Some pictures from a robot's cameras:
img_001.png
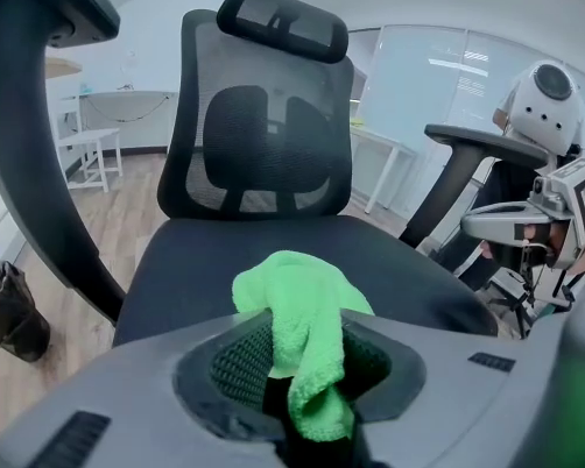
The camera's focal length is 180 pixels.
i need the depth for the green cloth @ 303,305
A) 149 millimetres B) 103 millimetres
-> B
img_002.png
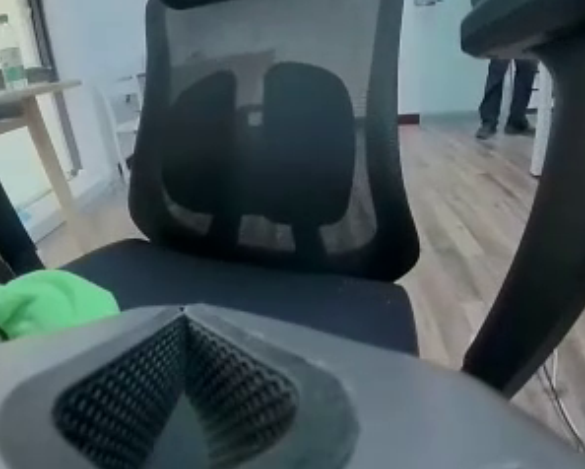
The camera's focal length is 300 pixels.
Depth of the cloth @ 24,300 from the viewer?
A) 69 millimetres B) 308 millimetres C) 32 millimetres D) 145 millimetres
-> D
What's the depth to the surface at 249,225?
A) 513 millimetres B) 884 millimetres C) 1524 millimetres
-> A
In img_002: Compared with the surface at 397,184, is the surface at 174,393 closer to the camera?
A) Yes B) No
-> A
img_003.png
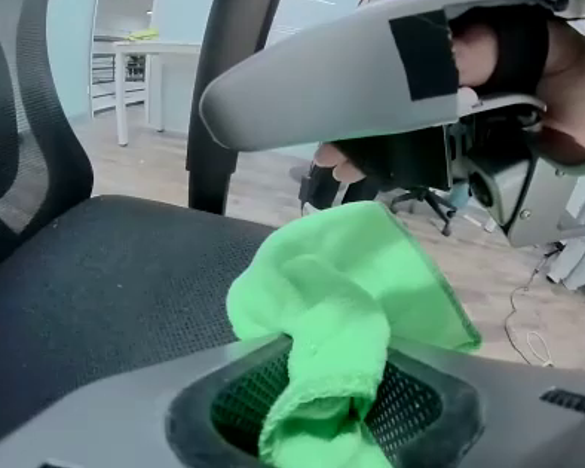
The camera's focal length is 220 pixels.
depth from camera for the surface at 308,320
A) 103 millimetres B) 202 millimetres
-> A
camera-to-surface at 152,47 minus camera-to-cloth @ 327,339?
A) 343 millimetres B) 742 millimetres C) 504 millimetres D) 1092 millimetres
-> D
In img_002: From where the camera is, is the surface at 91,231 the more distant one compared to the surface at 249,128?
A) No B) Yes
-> B
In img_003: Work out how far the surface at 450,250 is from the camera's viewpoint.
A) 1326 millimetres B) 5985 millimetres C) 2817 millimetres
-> A
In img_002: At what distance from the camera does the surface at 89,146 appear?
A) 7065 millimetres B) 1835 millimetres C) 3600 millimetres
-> B
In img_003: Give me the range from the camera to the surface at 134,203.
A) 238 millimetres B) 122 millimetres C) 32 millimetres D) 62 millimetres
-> A
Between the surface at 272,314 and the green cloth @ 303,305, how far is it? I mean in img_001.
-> 20 millimetres
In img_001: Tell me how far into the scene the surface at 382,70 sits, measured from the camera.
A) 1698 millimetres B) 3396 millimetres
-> A
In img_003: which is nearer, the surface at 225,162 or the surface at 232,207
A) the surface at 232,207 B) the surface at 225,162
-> B
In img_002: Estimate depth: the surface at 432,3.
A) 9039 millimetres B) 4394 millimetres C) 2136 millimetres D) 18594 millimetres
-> C
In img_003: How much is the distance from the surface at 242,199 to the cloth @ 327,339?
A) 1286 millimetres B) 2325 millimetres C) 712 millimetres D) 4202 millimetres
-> A
